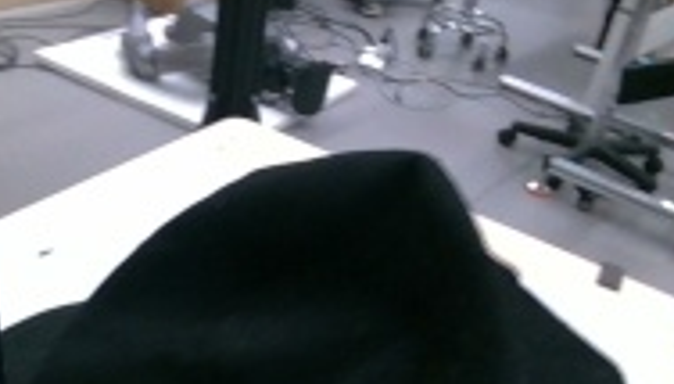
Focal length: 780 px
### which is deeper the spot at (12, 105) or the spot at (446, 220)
spot at (12, 105)

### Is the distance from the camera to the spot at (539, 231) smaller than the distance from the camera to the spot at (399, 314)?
No.

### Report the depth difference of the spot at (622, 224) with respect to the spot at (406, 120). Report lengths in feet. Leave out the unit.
-1.4

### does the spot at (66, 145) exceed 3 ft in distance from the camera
Yes.

